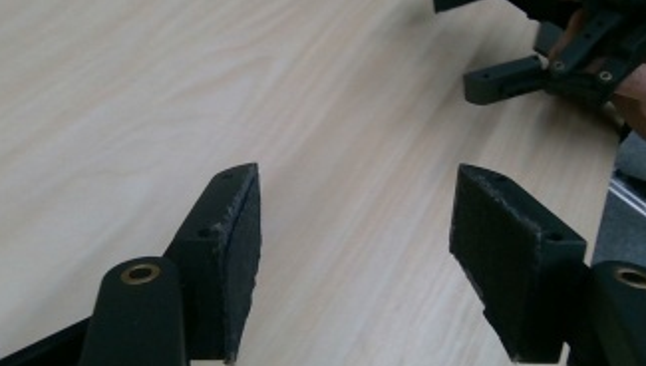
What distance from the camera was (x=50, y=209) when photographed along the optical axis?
0.637ft

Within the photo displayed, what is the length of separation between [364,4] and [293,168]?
0.151 meters

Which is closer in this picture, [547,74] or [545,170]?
[547,74]

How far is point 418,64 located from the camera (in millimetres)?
302

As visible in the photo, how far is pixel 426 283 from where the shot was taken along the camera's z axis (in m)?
0.231

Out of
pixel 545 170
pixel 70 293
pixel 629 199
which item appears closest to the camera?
pixel 70 293

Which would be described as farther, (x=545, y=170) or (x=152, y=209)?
(x=545, y=170)

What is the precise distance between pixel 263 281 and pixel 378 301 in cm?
5.9

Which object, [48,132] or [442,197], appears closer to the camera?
[48,132]

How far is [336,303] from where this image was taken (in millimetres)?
213

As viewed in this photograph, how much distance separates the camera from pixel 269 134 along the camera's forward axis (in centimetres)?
24.4

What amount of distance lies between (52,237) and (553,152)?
0.307 m

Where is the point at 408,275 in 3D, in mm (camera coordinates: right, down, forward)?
(45, 49, 230)

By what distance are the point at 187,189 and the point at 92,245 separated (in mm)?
49

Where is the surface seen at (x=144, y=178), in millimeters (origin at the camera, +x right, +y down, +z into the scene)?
(-89, -3, 213)

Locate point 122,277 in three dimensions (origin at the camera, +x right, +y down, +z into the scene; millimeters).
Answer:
(-31, 15, 67)

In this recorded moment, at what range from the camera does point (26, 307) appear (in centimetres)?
17.6

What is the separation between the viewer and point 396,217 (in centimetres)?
24.3

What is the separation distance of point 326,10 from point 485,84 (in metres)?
0.126

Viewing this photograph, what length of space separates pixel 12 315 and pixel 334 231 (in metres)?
0.146

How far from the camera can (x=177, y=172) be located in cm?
21.9

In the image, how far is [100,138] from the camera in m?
0.215

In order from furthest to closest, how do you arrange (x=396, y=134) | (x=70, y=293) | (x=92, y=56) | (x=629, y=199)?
(x=629, y=199), (x=396, y=134), (x=92, y=56), (x=70, y=293)
